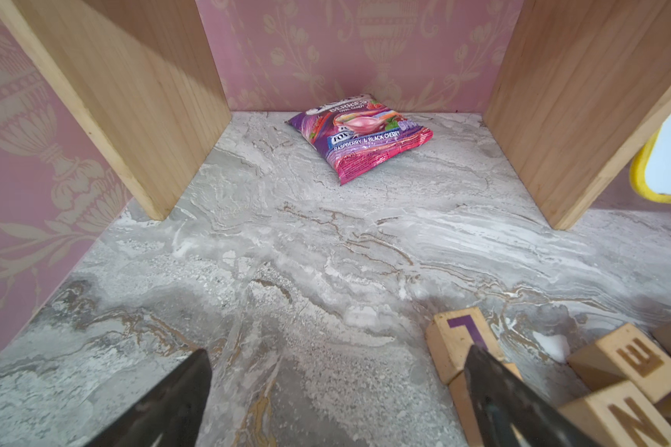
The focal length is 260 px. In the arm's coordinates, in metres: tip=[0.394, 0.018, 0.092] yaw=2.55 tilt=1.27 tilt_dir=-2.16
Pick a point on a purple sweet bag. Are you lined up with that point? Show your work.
Purple sweet bag: at (362, 134)
Where the gripper would land, going straight down: (340, 411)
Error right in the image ≈ 0.026 m
Error up in the image ≈ 0.229 m
Image right, in the arm's axes = (cos(yaw), sin(yaw)) = (cos(2.55), sin(2.55)) = (-0.830, 0.558)
Image up, in the arm's axes = (-sin(yaw), cos(yaw)) = (-0.558, -0.830)
Move = error right × image right + error up × image up = 0.026 × (-0.830, 0.558) + 0.229 × (-0.558, -0.830) = (-0.149, -0.176) m
Target = tip + move = (0.394, 0.018) + (-0.149, -0.176) = (0.245, -0.158) m
Distance to move = √((-0.149)² + (-0.176)²) = 0.231 m
Lined up (within 0.02 m)? 0.231 ≥ 0.02, so no
